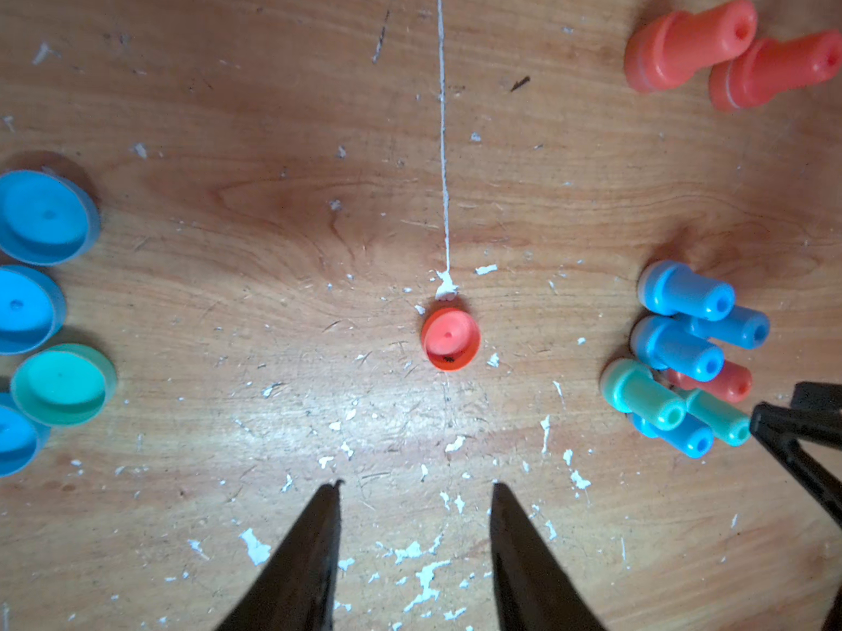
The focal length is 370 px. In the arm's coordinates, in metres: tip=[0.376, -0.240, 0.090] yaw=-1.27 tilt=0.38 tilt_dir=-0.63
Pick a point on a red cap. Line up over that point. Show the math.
Red cap: at (450, 336)
Where the gripper would land: (360, 378)
Error right in the image ≈ 0.041 m
Error up in the image ≈ 0.014 m
Image right, in the arm's axes = (cos(yaw), sin(yaw)) = (cos(-1.27), sin(-1.27)) = (0.296, -0.955)
Image up, in the arm's axes = (-sin(yaw), cos(yaw)) = (0.955, 0.296)
Move = error right × image right + error up × image up = 0.041 × (0.296, -0.955) + 0.014 × (0.955, 0.296) = (0.026, -0.035) m
Target = tip + move = (0.376, -0.240) + (0.026, -0.035) = (0.402, -0.275) m
Distance to move = √(0.026² + (-0.035)²) = 0.044 m
Lined up already (within 0.02 m)? 0.044 ≥ 0.02, so no
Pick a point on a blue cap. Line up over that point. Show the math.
Blue cap: at (41, 218)
Where the gripper would land: (360, 378)
Error right in the image ≈ -0.098 m
Error up in the image ≈ 0.067 m
Image right, in the arm's axes = (cos(yaw), sin(yaw)) = (cos(-1.27), sin(-1.27)) = (0.296, -0.955)
Image up, in the arm's axes = (-sin(yaw), cos(yaw)) = (0.955, 0.296)
Move = error right × image right + error up × image up = -0.098 × (0.296, -0.955) + 0.067 × (0.955, 0.296) = (0.035, 0.113) m
Target = tip + move = (0.376, -0.240) + (0.035, 0.113) = (0.411, -0.127) m
Distance to move = √(0.035² + 0.113²) = 0.118 m
Lined up already (within 0.02 m)? 0.118 ≥ 0.02, so no
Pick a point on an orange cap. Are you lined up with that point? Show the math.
Orange cap: at (684, 42)
Where the gripper would land: (360, 378)
Error right in the image ≈ 0.125 m
Error up in the image ≈ 0.125 m
Image right, in the arm's axes = (cos(yaw), sin(yaw)) = (cos(-1.27), sin(-1.27)) = (0.296, -0.955)
Image up, in the arm's axes = (-sin(yaw), cos(yaw)) = (0.955, 0.296)
Move = error right × image right + error up × image up = 0.125 × (0.296, -0.955) + 0.125 × (0.955, 0.296) = (0.156, -0.082) m
Target = tip + move = (0.376, -0.240) + (0.156, -0.082) = (0.532, -0.322) m
Distance to move = √(0.156² + (-0.082)²) = 0.176 m
Lined up (within 0.02 m)? 0.176 ≥ 0.02, so no
